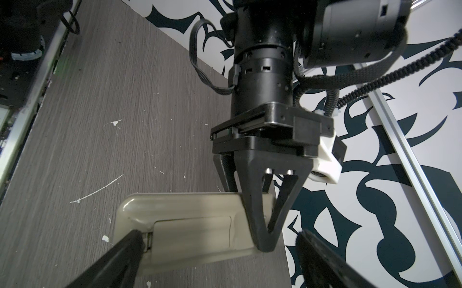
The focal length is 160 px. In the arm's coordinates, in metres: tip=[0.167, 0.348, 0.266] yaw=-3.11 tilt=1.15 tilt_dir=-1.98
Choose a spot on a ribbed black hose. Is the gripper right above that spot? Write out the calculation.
Ribbed black hose: at (331, 108)
Spot straight below the gripper: (191, 238)
Error right in the image ≈ 0.101 m
Error up in the image ≈ 0.112 m
Image right, in the arm's axes = (cos(yaw), sin(yaw)) = (cos(-3.11), sin(-3.11)) = (-1.000, -0.032)
Image up, in the arm's axes = (-sin(yaw), cos(yaw)) = (0.032, -1.000)
Move = error right * image right + error up * image up = 0.101 * (-1.000, -0.032) + 0.112 * (0.032, -1.000) = (-0.097, -0.115) m
Target = tip + move = (0.167, 0.348) + (-0.097, -0.115) = (0.070, 0.233) m
Length of the move = sqrt((-0.097)^2 + (-0.115)^2) = 0.150 m
Lined up (within 0.02 m)? 0.150 >= 0.02, so no
